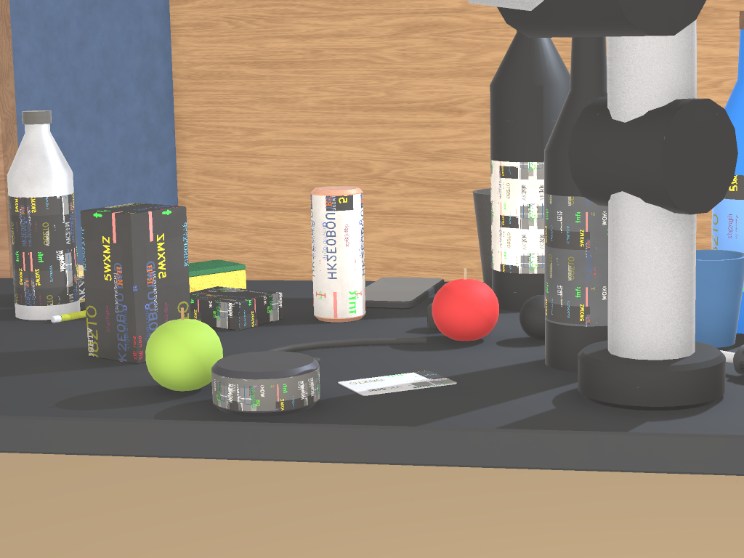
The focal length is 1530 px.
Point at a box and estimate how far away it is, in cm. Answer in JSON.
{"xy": [133, 276], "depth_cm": 136.3}
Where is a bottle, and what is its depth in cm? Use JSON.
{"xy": [42, 224], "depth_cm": 158.9}
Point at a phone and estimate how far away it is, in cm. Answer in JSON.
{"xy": [400, 292], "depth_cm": 167.4}
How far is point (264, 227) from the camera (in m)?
5.08
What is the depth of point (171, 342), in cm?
124.1
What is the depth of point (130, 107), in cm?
499.6
